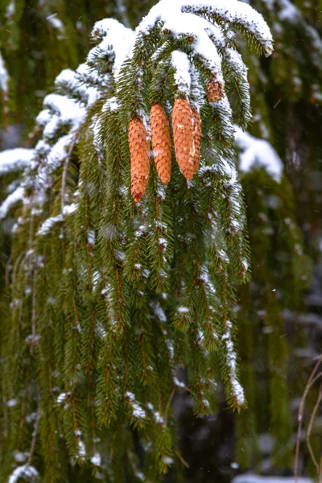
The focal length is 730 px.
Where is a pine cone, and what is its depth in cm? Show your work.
Location: (138, 158)
Edge pixels: (138, 119), (139, 200)
Apparent size = sqrt((139 - 138)^2 + (200 - 119)^2) = 81 px
Actual size: about 12.1 cm
Depth = focal length * actual size / apparent size = 730 * 12.1 / 81 = 109.0 cm
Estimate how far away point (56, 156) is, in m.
1.500
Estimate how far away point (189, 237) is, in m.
1.253
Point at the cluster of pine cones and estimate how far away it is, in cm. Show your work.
Location: (164, 142)
Edge pixels: (132, 195), (217, 82)
Apparent size = sqrt((217 - 132)^2 + (195 - 82)^2) = 141 px
Actual size: about 20.9 cm
Depth = focal length * actual size / apparent size = 730 * 20.9 / 141 = 108.2 cm
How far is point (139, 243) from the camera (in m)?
1.193
